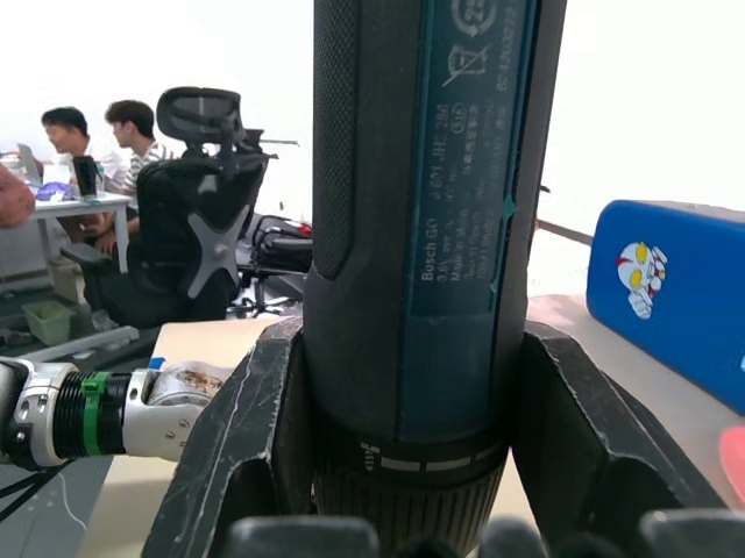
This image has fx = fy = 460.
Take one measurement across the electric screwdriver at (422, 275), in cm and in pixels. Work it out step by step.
Actual size ≈ 3.2 cm
Opposite edges: (311, 271), (525, 279)
Size in pixels = √((525 - 311)² + (279 - 271)²) = 214 px
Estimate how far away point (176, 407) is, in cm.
29.1
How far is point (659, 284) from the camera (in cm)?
58.0
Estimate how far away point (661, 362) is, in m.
0.571
